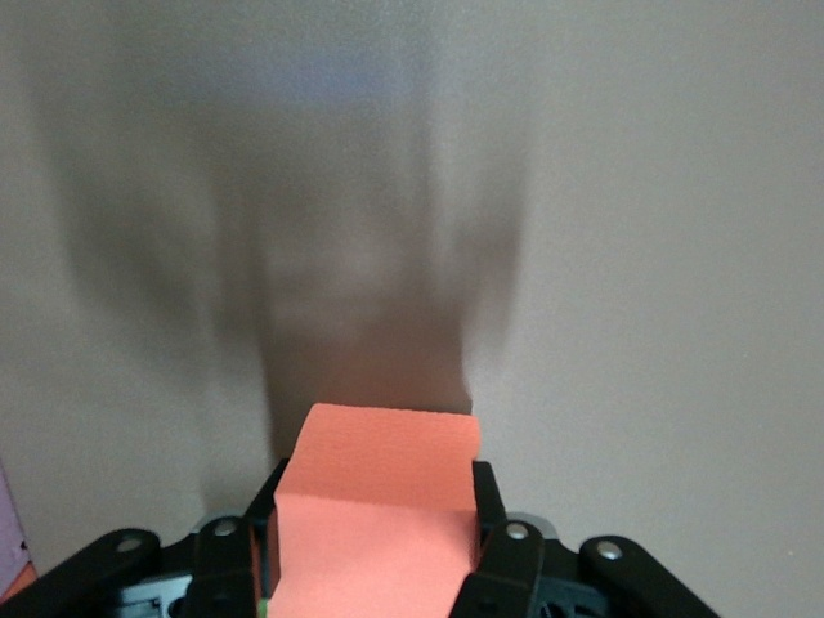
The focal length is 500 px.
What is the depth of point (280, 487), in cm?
13.2
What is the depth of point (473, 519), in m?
0.129
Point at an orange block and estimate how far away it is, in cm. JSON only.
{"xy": [376, 495], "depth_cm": 13.2}
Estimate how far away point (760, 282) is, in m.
0.178
